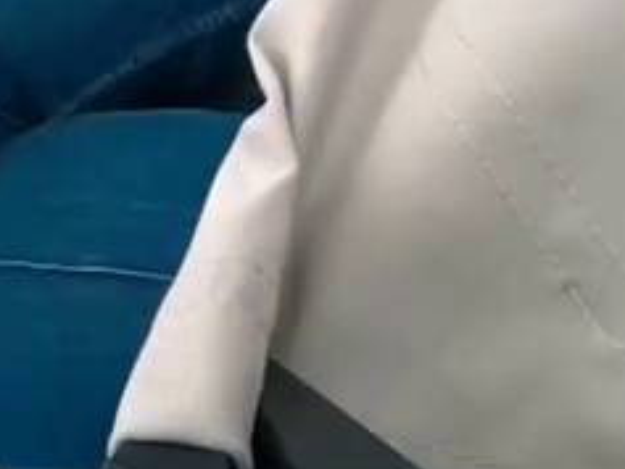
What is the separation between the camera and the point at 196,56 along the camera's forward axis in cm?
50.3

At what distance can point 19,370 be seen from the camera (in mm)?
418

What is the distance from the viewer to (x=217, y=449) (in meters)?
0.076

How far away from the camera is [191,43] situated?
0.497 metres

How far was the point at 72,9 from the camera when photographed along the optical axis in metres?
0.477

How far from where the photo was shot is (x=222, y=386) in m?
0.087

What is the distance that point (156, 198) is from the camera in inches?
16.19

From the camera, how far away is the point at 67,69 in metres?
0.495
